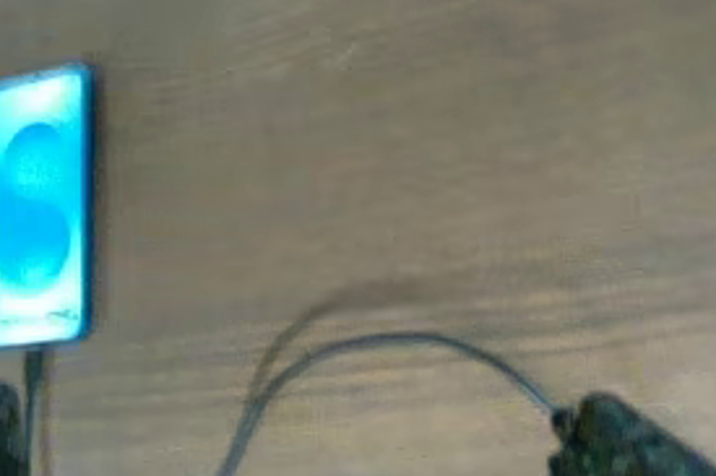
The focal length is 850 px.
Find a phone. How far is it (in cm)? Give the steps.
Position in the image: (35, 217)
Edges: (34, 345), (37, 74)
Apparent span = sqrt((37 - 34)^2 + (345 - 74)^2) = 271 px
Real span: about 16.1 cm
Depth = focal length * real span / apparent span = 850 * 16.1 / 271 = 50.5 cm
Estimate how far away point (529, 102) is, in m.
0.413
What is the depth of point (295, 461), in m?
0.409
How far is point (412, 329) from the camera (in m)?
0.405
